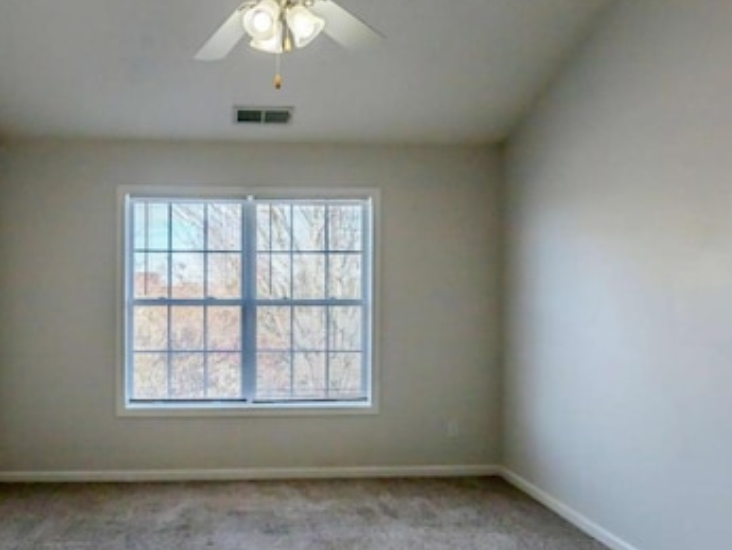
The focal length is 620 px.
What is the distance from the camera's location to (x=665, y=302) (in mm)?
3129

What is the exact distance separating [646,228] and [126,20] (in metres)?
2.79

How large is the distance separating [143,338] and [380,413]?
181cm

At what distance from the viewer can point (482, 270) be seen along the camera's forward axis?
4805mm

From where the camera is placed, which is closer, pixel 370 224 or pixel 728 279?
pixel 728 279

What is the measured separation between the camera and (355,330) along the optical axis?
469cm

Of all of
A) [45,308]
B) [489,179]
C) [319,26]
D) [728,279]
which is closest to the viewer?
[319,26]

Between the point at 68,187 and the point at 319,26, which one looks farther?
the point at 68,187

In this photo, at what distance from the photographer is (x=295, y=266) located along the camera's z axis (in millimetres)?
4625

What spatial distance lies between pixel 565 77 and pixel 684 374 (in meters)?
1.88

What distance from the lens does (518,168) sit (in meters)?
4.60

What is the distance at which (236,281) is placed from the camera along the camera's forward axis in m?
4.50

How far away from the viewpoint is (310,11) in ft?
7.33

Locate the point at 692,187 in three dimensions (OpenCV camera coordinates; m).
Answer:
(1.36, -0.36, 2.99)

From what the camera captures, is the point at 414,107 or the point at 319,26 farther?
the point at 414,107

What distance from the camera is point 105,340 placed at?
4.14 metres

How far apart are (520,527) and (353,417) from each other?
53.6 inches

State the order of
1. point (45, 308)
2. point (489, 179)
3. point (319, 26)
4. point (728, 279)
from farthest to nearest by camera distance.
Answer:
point (489, 179) > point (45, 308) > point (728, 279) > point (319, 26)

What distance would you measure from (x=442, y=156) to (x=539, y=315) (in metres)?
1.36

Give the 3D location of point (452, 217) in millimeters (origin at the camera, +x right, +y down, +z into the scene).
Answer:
(595, -409, 4778)

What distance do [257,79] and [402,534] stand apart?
2780mm

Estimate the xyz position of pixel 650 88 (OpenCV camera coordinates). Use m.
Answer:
(1.29, -0.86, 3.26)

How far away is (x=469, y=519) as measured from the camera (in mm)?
3736
